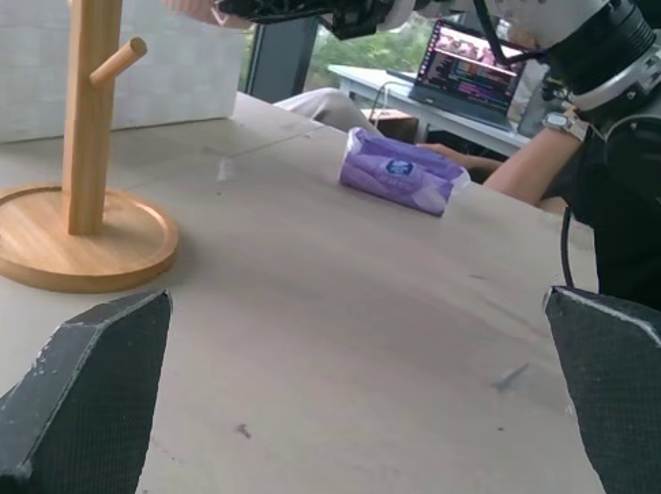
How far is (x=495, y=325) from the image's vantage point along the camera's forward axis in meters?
0.399

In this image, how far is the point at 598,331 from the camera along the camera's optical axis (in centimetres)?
8.6

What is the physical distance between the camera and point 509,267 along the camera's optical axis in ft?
1.673

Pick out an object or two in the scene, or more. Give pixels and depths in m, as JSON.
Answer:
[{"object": "purple tissue packet", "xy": [400, 173], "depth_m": 0.571}]

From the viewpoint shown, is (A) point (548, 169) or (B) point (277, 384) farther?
(A) point (548, 169)

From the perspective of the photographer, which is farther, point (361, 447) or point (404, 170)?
point (404, 170)

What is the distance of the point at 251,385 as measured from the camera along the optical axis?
0.904 ft

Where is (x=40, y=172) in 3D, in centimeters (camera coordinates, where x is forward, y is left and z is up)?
(42.9, 23.6, 6.1)

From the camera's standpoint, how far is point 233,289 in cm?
35.2

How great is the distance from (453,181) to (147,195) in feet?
1.021

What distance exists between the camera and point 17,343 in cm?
25.7

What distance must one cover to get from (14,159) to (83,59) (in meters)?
0.204

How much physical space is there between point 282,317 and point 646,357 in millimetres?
276

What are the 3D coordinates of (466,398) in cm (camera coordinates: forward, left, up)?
(31.3, -8.0, -8.9)

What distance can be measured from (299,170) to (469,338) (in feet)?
0.988

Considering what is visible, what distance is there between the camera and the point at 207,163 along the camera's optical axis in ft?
1.784

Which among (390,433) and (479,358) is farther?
(479,358)

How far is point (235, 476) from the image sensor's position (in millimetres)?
223
